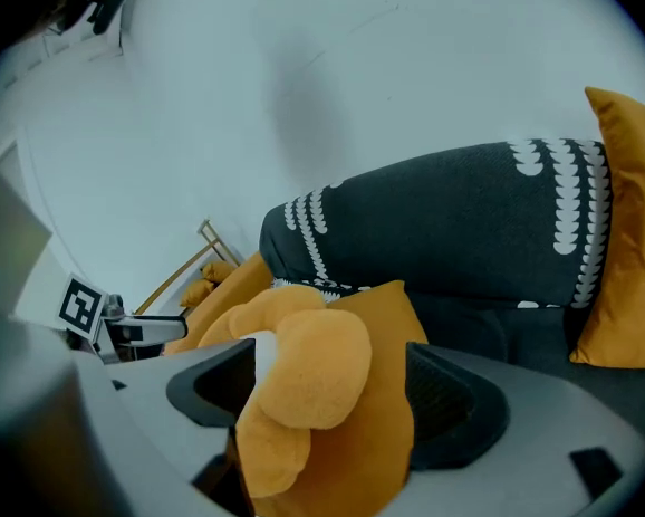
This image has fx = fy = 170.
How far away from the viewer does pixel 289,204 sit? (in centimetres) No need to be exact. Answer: 52 cm
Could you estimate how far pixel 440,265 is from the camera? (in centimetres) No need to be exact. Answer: 28 cm
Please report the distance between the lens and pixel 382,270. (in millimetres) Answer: 381 mm
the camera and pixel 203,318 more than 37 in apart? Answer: no
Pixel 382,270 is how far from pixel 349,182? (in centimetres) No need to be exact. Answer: 22 cm
